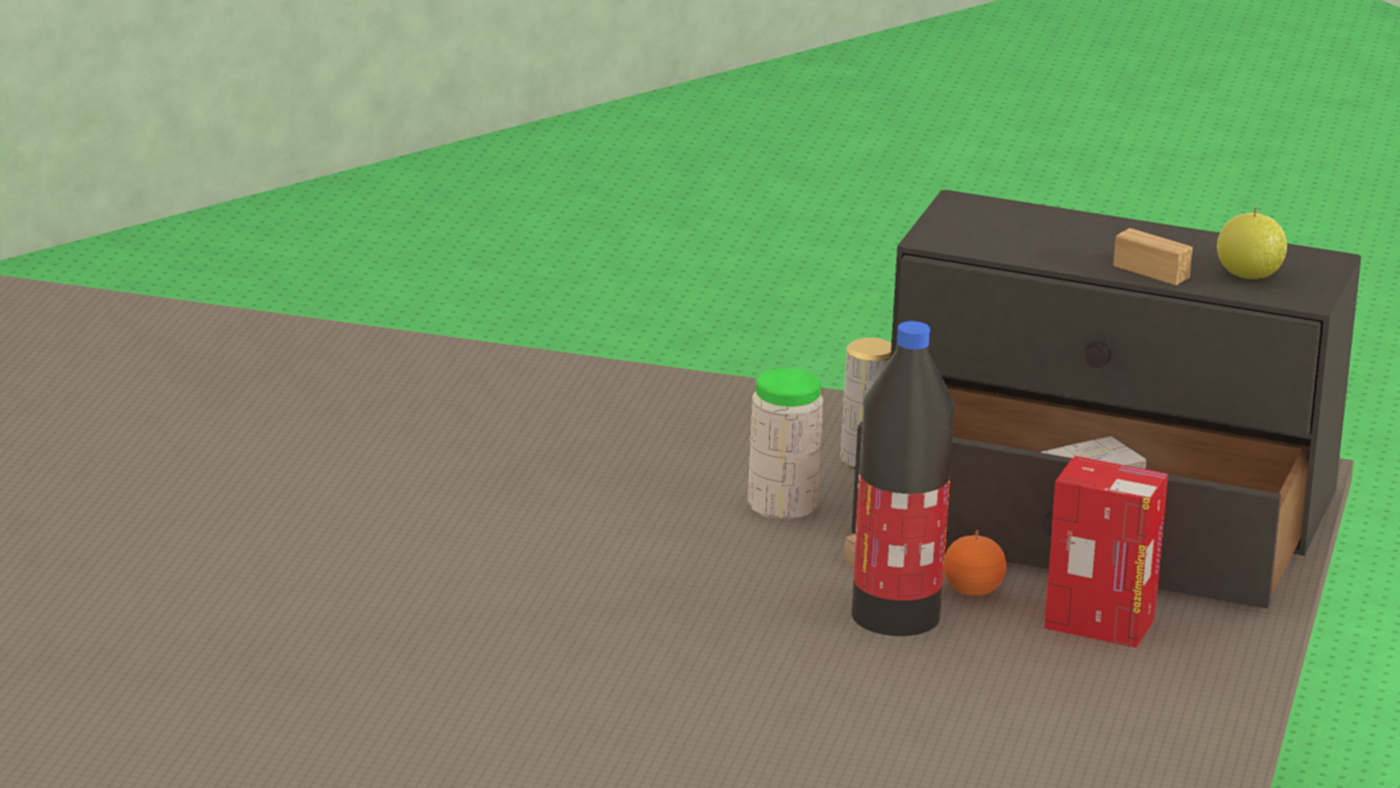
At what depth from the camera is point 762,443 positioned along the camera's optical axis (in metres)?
4.448

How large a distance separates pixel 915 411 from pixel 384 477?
660mm

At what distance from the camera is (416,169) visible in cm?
695.4

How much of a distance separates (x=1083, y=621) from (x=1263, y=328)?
35.7cm

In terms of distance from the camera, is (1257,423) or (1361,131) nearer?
(1257,423)

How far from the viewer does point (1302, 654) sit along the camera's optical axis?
167.74 inches

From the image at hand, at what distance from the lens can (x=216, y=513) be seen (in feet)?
14.589

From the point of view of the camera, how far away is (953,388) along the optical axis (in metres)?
4.540

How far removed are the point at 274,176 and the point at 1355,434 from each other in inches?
70.32

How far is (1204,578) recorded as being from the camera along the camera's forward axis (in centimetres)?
433.4

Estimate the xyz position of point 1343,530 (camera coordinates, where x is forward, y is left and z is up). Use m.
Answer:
(5.880, -0.871, -0.185)

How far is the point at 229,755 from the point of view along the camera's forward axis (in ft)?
13.099

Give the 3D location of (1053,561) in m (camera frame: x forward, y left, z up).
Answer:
(4.249, -0.346, -0.164)

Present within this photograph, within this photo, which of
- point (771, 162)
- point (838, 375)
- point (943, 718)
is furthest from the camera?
point (771, 162)

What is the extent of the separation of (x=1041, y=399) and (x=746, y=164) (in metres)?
2.407

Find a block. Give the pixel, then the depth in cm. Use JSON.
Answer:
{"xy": [1152, 256], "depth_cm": 440.1}

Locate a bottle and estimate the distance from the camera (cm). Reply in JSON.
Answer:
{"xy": [903, 492], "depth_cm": 419.1}

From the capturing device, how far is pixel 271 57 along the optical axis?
266.22 inches

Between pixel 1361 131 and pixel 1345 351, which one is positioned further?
pixel 1361 131
